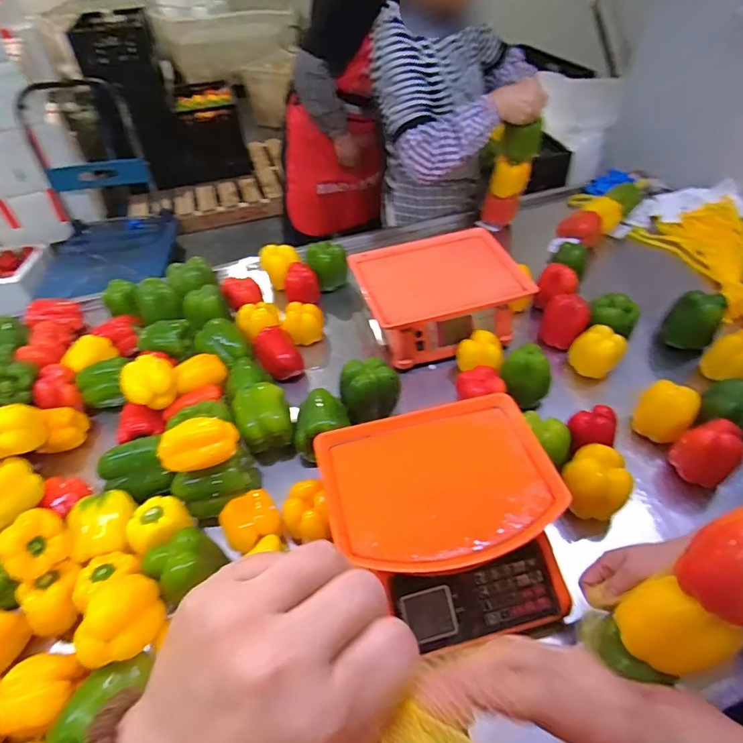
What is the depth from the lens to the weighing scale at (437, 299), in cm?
98.9
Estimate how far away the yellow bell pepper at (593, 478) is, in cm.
66.6
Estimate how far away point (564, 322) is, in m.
0.882
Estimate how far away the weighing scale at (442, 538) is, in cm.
62.0
